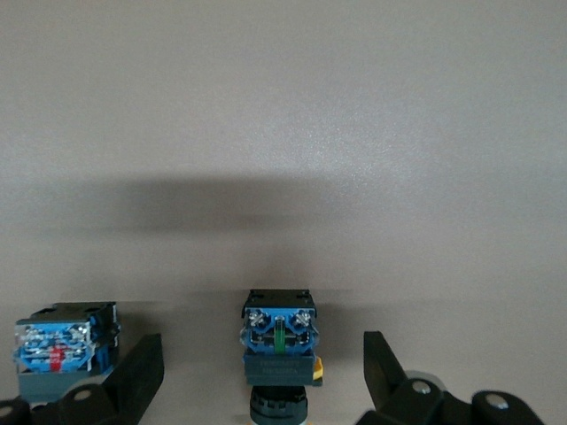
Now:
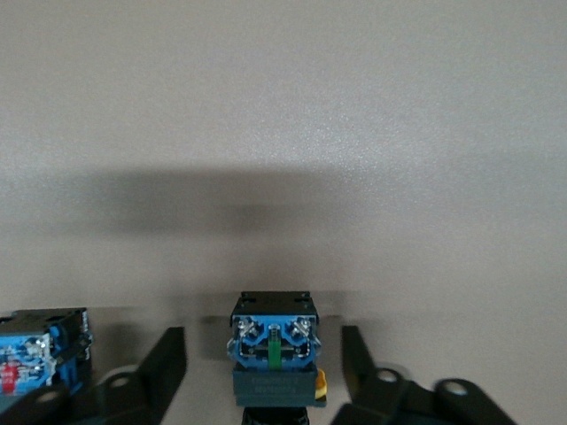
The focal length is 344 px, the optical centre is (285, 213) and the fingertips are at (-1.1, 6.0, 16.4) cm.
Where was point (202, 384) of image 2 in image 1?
[218, 365]
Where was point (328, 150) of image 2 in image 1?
[325, 161]
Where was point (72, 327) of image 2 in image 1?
[106, 317]
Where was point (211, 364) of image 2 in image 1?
[225, 349]
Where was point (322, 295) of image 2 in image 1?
[320, 292]
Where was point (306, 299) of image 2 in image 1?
[306, 296]
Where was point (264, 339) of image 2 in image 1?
[271, 328]
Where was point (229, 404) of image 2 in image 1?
[241, 383]
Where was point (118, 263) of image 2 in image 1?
[143, 263]
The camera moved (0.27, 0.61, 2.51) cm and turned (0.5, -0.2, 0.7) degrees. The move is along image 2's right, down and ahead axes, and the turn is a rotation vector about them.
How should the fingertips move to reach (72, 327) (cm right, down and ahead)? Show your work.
Match in image 1: (106, 317)
Lens distortion: small
Without the rotation = (106, 317) rotated by (-0.5, 0.2, -0.7) degrees = (108, 322)
Disparity in x = 108 − 72 = 36 px
Pixels from centre = 108 − 285 = -177 px
Depth = (focal length × move right − pixels from centre × move ahead) ÷ disparity = (344 × 0.27 − (-177) × 2.51) ÷ 36 = (92.88 − (-444.27)) ÷ 36 = 537.15 ÷ 36 = 14.9 cm
Right of the camera ≈ -9.4 cm
Down from the camera ≈ 5.0 cm
Offset = (right, down, depth) − fingertips = (-9.4, 5.0, 14.9) − (-1.1, 6.0, 16.4) = (-8.3, -1.0, -1.5) cm
Between the fingers? no
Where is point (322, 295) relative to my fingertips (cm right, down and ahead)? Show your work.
Match in image 1: (320, 292)
Lens distortion: small
Without the rotation = (320, 292) rotated by (-0.5, 0.2, -0.7) degrees = (322, 295)
Disparity in x = 322 − 322 = 0 px, too small to triangulate
Depth ≈ 16.1 cm
Right of the camera = (x − centre x) × depth ÷ focal length = (322 − 285) × 16.1 ÷ 344 = 1.7 cm
Down from the camera = (y − centre y) × depth ÷ focal length = (295 − 213) × 16.1 ÷ 344 = 3.8 cm
Offset = (right, down, depth) − fingertips = (1.7, 3.8, 16.1) − (-1.1, 6.0, 16.4) = (2.8, -2.2, -0.3) cm
Between the fingers? no
